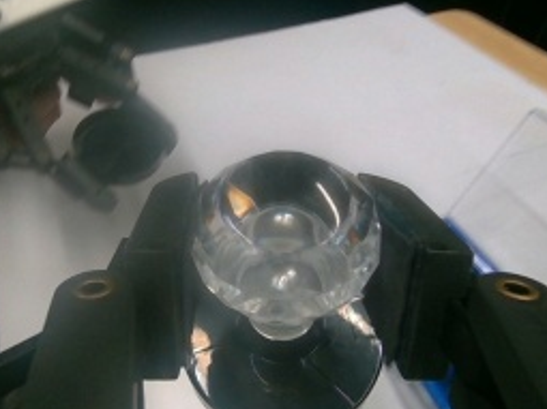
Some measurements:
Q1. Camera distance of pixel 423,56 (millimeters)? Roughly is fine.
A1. 500

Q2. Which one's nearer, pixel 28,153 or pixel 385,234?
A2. pixel 385,234

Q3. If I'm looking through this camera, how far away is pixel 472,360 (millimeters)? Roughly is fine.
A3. 70

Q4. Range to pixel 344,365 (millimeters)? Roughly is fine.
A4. 90

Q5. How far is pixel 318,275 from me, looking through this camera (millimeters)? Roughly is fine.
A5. 76

